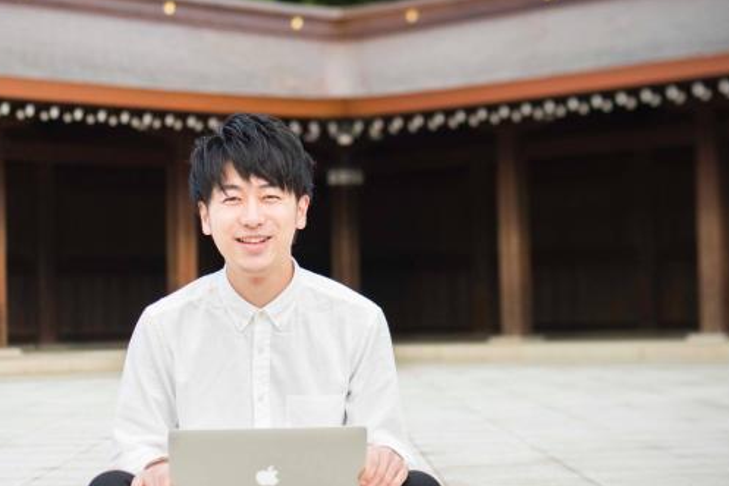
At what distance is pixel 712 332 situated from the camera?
15445 mm

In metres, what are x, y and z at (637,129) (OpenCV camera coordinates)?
(3.43, -1.43, 16.93)

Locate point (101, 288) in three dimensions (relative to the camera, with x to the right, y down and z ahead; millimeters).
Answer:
(-3628, 630, 17930)

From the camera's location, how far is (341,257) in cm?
1721

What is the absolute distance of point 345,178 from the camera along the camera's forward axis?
16.7 m

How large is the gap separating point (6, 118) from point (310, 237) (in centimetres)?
587

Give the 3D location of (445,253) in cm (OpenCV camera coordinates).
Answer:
(115, 15, 1901)

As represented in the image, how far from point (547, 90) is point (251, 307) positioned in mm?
11822

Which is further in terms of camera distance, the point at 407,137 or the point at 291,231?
the point at 407,137

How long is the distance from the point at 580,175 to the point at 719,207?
306cm

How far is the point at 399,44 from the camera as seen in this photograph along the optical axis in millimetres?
17932

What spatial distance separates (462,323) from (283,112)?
4.86 meters

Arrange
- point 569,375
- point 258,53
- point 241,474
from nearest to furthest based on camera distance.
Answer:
point 241,474 → point 569,375 → point 258,53

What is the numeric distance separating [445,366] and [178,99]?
14.6 feet

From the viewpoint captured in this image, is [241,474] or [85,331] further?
[85,331]

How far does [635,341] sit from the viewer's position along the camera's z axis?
53.0ft

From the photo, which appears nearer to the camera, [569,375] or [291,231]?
[291,231]

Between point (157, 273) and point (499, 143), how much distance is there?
5273 mm

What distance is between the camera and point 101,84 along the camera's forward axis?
1451cm

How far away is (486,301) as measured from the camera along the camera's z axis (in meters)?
18.7

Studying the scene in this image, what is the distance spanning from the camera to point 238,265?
3.50 metres

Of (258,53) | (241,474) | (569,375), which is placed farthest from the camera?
(258,53)

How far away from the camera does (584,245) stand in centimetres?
1824
